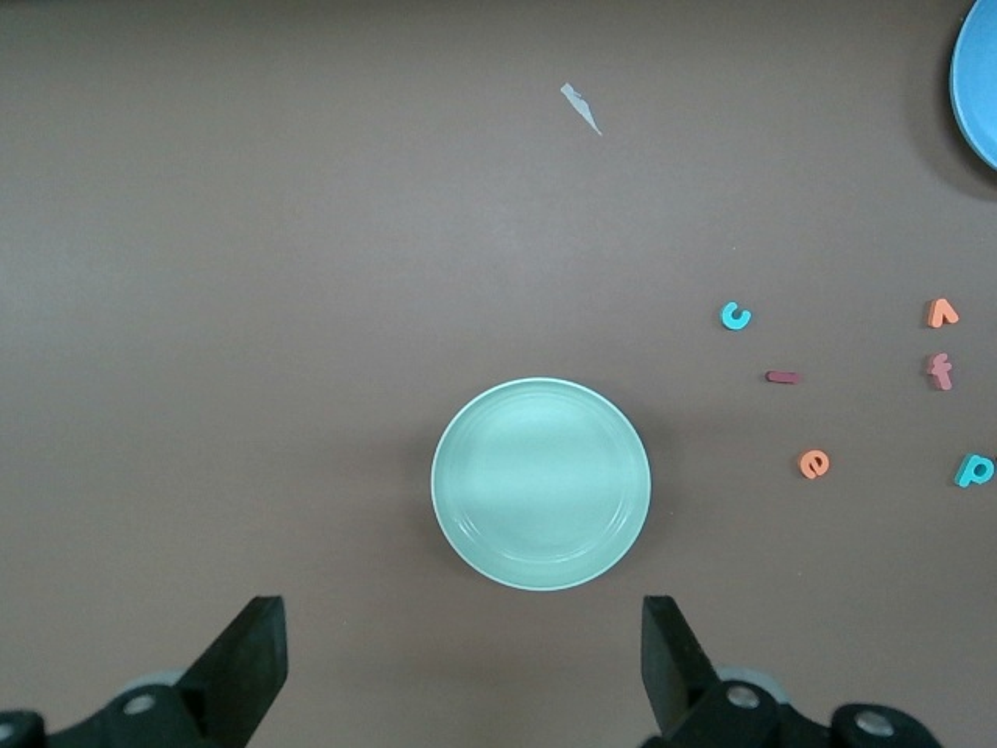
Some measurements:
### Give me the width of the plate seen at <541, 474>, please. Answer in millimeters.
196

